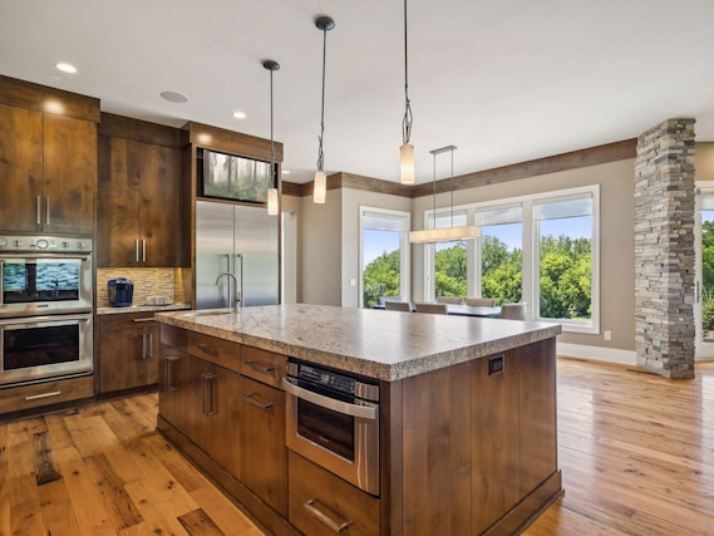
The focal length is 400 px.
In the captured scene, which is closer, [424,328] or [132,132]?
[424,328]

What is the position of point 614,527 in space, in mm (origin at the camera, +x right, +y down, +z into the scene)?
(1225, 1236, 1838)

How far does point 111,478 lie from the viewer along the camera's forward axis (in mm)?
2429

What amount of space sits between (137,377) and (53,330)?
0.87 m

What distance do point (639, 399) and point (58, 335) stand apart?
5.30 metres

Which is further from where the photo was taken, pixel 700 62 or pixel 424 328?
pixel 700 62

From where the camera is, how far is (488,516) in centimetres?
166

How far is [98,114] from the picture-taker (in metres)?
3.84

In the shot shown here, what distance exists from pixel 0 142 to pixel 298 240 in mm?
4284

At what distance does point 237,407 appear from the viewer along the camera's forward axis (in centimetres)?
208

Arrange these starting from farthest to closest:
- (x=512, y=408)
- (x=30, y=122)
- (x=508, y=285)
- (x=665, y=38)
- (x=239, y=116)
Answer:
(x=508, y=285)
(x=239, y=116)
(x=30, y=122)
(x=665, y=38)
(x=512, y=408)

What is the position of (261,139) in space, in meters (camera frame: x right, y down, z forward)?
(-1.17, -1.58, 4.97)

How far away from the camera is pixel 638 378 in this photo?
428 cm

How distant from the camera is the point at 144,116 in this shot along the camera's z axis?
4.23 metres

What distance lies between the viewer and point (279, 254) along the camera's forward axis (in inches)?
200

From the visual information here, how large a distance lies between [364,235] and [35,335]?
4596mm

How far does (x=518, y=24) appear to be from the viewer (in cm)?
257

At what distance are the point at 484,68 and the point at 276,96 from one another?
1.87m

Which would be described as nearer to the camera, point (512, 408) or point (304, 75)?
point (512, 408)

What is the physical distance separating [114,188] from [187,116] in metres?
1.06

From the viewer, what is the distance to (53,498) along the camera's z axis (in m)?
2.23

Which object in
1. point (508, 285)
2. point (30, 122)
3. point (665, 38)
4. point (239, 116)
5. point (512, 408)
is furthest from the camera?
point (508, 285)

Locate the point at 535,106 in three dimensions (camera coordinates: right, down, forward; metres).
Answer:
(1.77, -1.60, 3.86)
